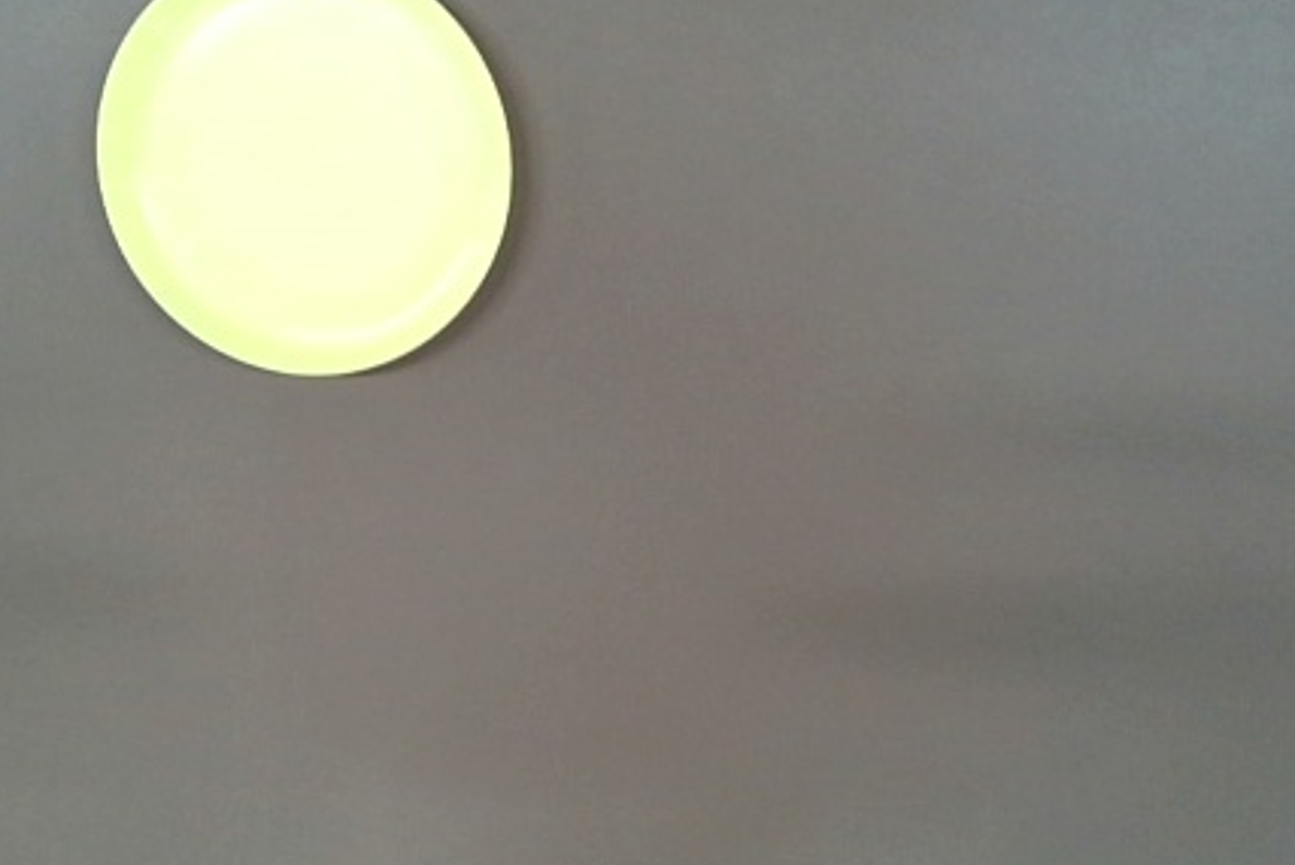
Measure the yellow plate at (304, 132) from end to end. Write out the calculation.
Real span ≈ 18.6 cm
Edge pixels: (150, 4), (456, 311)
Span in pixels = sqrt((456 - 150)^2 + (311 - 4)^2) = 433 px
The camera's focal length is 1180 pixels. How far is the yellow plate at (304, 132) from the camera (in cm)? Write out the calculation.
Distance = focal length * real span / span in pixels = 1180 * 18.6 / 433 = 50.7 cm
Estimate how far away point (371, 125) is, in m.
0.524
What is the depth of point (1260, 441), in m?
0.555
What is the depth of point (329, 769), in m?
0.630
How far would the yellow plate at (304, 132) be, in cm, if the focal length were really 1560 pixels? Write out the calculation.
Distance = focal length * real span / span in pixels = 1560 * 18.6 / 433 = 67.0 cm
